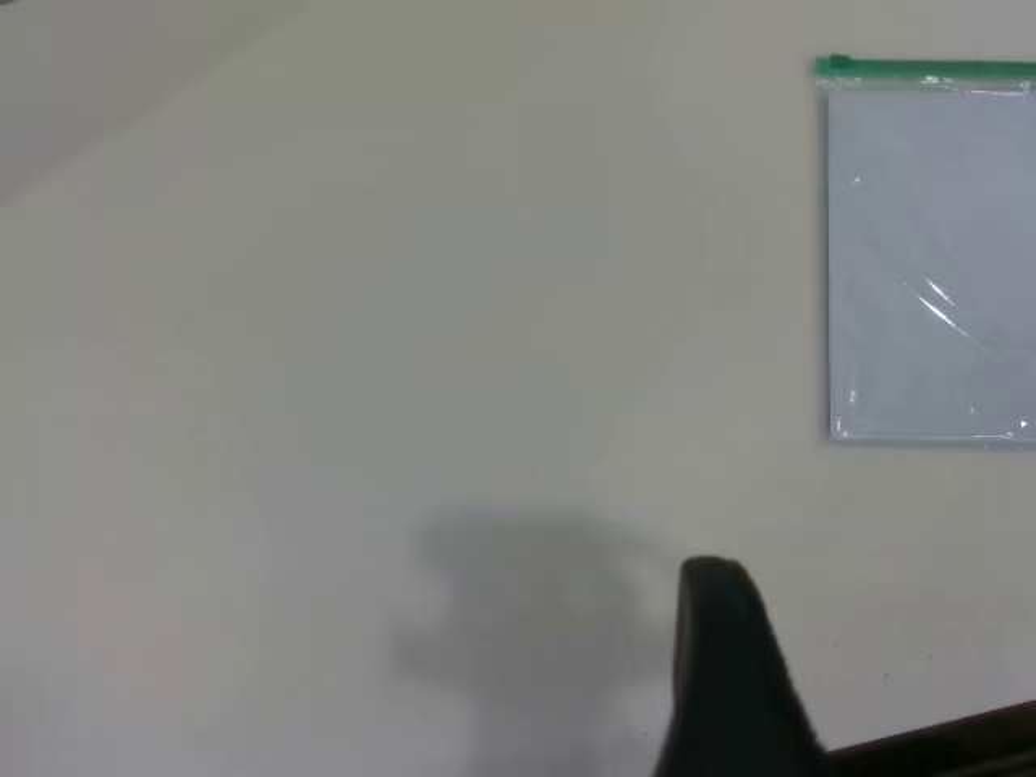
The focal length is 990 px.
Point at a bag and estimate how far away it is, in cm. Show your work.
Pixel: (931, 250)
Edges: (925, 62), (925, 442)
Apparent size = 442 − 62 = 380 px
Physical size ≈ 22.9 cm
Distance = focal length × physical size / apparent size = 990 × 22.9 / 380 = 59.7 cm
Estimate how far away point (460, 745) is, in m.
0.573
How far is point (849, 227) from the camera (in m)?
0.592
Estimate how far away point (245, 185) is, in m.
0.620
